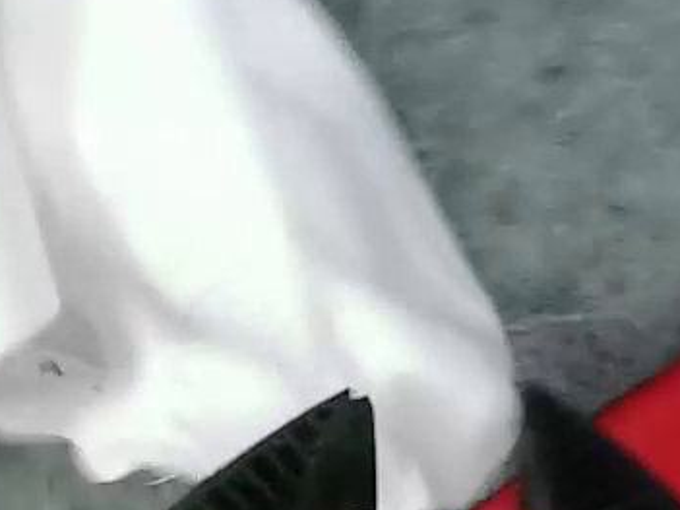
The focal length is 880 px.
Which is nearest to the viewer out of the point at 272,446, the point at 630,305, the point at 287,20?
the point at 272,446

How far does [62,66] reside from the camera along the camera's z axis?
17.1cm

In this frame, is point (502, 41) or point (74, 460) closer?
point (502, 41)

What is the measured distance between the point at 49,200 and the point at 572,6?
4.23 inches

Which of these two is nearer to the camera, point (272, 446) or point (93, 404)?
point (272, 446)

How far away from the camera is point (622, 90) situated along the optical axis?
0.576ft

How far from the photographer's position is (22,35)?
0.555 feet

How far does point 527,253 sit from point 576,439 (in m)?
0.079

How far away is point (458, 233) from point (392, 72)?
3.6cm

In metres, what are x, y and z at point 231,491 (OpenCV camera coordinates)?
(-0.013, 0.029, 0.110)

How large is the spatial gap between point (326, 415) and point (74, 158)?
78mm

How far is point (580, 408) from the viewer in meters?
0.201

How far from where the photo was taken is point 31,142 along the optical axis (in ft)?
0.571

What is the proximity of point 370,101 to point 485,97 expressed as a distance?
0.079 feet

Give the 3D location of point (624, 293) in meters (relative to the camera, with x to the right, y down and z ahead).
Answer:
(0.063, 0.008, 0.190)

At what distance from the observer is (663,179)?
0.181 m

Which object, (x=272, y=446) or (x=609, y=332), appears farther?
(x=609, y=332)

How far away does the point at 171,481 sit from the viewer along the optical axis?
21.0 centimetres

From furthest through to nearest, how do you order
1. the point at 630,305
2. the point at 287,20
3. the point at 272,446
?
the point at 630,305, the point at 287,20, the point at 272,446

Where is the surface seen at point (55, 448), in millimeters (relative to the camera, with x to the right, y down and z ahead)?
(-64, 44, 206)

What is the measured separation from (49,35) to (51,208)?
3.2cm

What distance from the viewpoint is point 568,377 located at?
0.198 meters

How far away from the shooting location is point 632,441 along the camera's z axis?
7.55 inches
